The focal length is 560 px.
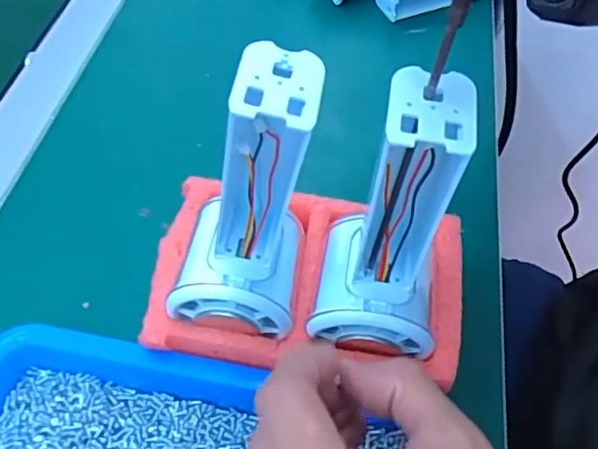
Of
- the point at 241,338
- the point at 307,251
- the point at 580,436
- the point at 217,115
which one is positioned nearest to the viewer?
the point at 241,338

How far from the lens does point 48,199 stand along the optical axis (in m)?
0.391

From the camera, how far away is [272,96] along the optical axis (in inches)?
6.53

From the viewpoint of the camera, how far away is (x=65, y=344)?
0.262 metres

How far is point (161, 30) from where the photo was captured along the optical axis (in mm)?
433

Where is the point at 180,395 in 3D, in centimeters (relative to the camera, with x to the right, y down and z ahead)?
(-5.7, 8.1, 26.9)

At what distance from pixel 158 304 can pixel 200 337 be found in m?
0.026

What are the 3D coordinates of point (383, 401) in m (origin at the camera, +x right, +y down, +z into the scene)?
(0.028, 0.059, 0.189)

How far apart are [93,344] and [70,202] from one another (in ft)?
0.547

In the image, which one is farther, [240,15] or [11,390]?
[240,15]

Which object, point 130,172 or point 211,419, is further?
point 130,172

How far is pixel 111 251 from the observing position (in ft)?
1.343

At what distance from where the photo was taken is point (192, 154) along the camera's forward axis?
0.434 meters

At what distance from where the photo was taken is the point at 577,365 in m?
0.349

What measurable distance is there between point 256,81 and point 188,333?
0.129 meters

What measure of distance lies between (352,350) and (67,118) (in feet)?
0.866

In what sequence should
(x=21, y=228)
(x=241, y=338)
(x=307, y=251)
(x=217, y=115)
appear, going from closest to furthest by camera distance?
(x=241, y=338)
(x=307, y=251)
(x=21, y=228)
(x=217, y=115)

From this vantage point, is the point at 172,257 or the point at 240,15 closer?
the point at 172,257

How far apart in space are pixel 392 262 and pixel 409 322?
2.6 centimetres

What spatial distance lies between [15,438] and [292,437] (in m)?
0.163

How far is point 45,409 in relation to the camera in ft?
0.850

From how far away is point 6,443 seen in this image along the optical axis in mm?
250

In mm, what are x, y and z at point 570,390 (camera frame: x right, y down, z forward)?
(165, 101, 341)
